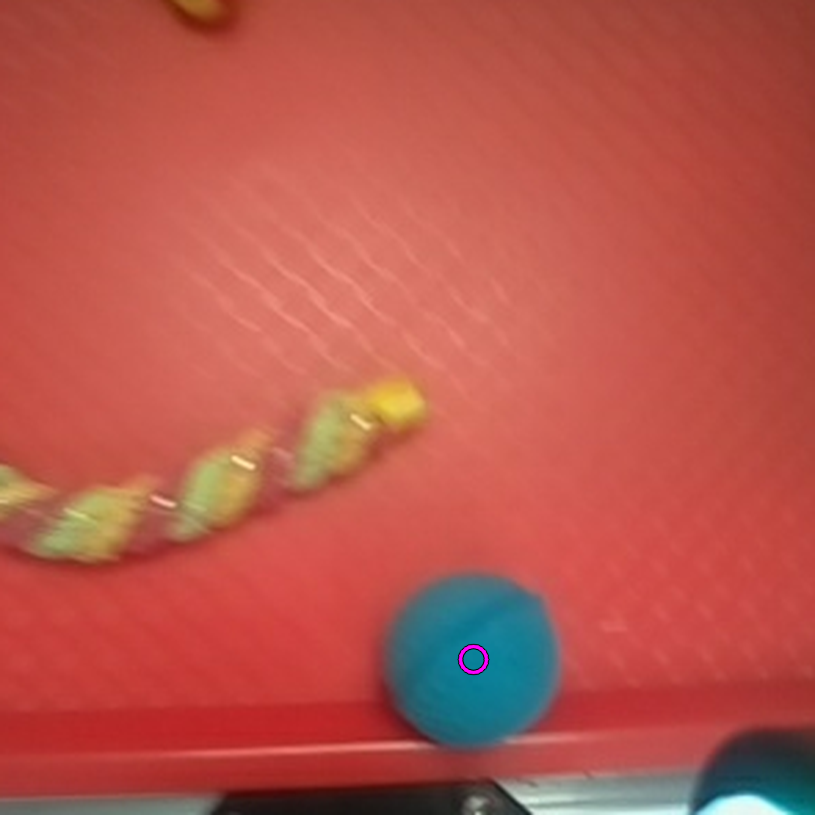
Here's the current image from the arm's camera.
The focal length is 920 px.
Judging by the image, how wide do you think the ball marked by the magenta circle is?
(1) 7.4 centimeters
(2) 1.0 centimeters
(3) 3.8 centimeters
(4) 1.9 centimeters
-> 3
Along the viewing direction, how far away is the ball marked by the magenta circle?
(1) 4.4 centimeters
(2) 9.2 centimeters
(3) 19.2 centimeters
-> 3
